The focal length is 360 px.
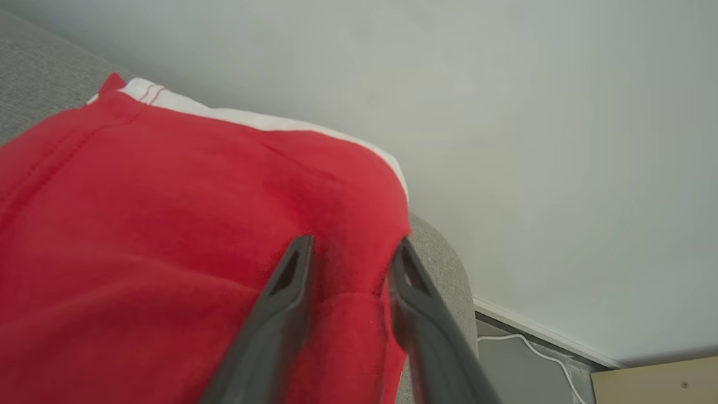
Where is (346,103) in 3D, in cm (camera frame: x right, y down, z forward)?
(-1.4, -11.3, 40.6)

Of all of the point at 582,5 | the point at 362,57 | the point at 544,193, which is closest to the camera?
the point at 582,5

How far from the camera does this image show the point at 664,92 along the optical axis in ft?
1.13

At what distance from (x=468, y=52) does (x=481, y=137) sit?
11.2 centimetres

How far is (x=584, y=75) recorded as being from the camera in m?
0.34

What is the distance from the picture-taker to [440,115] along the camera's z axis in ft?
1.32

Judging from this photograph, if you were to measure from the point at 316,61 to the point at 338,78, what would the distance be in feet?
0.10

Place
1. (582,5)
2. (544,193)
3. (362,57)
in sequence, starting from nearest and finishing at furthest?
1. (582,5)
2. (362,57)
3. (544,193)

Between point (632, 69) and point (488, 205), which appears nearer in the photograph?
point (632, 69)

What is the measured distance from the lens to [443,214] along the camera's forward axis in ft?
1.75

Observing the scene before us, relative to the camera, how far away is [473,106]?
0.39m

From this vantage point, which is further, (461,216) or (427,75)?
(461,216)

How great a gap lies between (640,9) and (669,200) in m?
0.28

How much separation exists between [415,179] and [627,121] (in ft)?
0.81

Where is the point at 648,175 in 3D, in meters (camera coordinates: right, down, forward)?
(0.355, -0.033, 0.428)

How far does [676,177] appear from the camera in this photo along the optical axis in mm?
424

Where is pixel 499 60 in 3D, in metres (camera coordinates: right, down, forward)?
(0.135, -0.136, 0.341)

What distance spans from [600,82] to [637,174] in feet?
0.52

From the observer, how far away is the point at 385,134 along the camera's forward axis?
1.425ft

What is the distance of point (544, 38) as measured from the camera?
0.32 metres

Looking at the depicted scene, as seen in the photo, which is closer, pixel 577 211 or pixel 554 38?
pixel 554 38

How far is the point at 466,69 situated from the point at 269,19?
7.66 inches

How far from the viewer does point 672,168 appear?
0.41 metres
